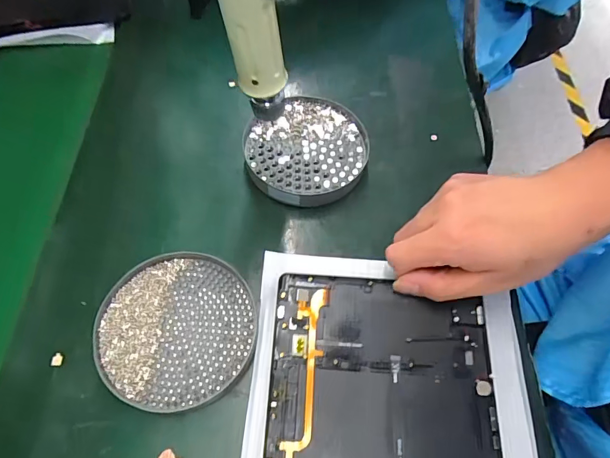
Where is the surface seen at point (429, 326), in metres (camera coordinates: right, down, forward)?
(0.093, 0.073, 0.307)

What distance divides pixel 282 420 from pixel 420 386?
0.10 metres

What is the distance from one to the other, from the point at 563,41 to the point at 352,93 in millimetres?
614

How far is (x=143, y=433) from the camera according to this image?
0.916 ft

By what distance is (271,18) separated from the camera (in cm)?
24.6

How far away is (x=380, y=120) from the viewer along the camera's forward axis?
0.43 metres

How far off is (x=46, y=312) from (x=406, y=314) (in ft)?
0.90

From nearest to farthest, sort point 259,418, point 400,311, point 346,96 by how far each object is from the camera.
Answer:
1. point 259,418
2. point 400,311
3. point 346,96

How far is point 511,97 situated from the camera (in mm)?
1443

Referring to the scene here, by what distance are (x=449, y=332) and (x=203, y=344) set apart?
0.600 ft

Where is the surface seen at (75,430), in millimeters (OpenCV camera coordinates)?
(-155, 136, 277)

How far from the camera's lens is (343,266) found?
0.33 metres

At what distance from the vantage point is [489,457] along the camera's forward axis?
0.892ft

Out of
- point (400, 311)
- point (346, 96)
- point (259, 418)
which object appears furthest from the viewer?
point (346, 96)

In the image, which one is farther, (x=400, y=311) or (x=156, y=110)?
(x=156, y=110)

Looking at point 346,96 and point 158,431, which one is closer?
point 158,431

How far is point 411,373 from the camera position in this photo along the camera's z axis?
29.3cm

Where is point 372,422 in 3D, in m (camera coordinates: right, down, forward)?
(0.046, 0.132, 0.280)

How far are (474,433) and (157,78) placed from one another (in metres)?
0.46

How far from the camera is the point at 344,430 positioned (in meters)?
0.28

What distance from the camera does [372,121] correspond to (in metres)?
0.42

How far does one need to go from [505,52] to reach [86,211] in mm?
761
